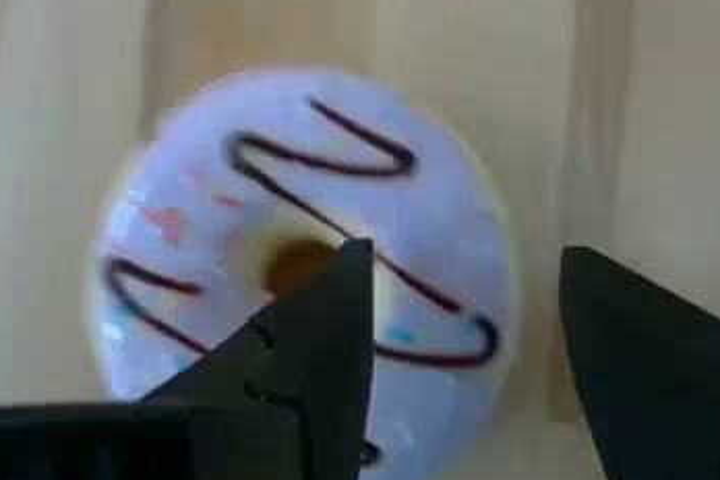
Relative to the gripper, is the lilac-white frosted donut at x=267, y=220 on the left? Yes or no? yes
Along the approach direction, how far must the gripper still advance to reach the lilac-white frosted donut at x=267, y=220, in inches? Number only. 0.5
